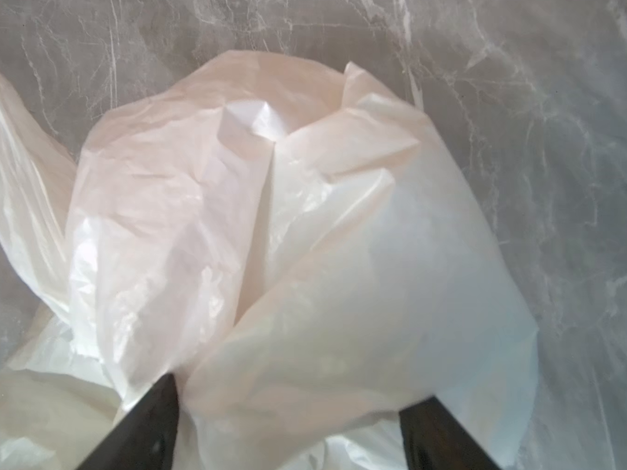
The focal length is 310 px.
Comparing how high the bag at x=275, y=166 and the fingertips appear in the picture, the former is higher.
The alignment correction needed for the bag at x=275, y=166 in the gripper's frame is 0.5 cm left and 6.0 cm up.
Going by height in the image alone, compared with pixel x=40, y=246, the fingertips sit lower.
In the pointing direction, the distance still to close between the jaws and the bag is 2.1 cm.
